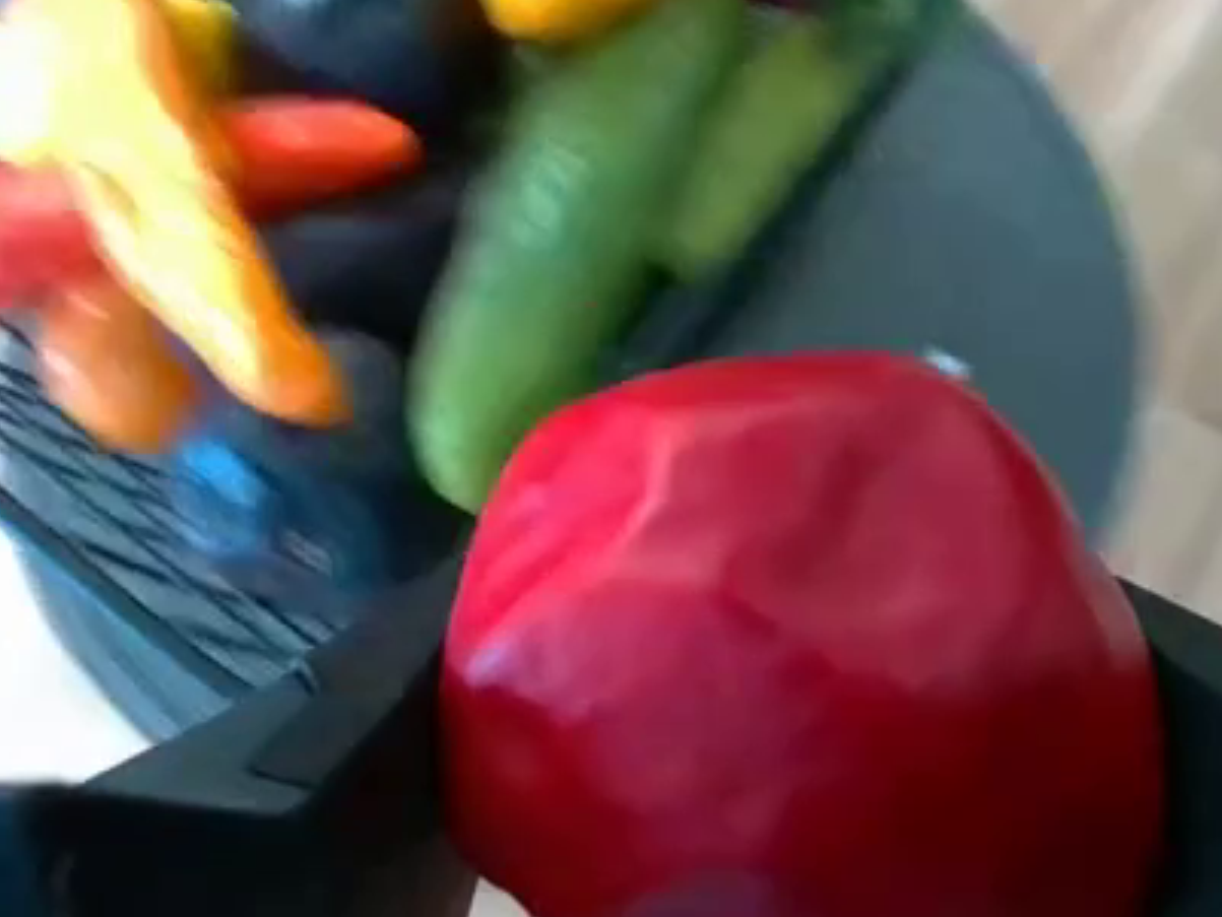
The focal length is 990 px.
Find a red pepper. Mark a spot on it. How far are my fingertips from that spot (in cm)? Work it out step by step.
Where the fingertips would meet: pixel (792, 598), depth ≈ 11.0 cm
Red pepper: pixel (799, 723), depth ≈ 6.6 cm
Ahead = object depth - fingertip depth = 6.6 - 11.0 = -4.4 cm
Right of the fingertips ≈ -0.3 cm
Down from the fingertips ≈ 0.1 cm
Straight-line distance = √(ahead² + right² + down²) = √((-4.4)² + (-0.3)² + 0.1²) = 4.4 cm
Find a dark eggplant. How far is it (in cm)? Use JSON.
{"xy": [367, 25], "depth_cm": 23.4}
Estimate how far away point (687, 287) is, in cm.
25.0
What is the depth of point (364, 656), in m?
0.076
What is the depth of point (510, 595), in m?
0.075
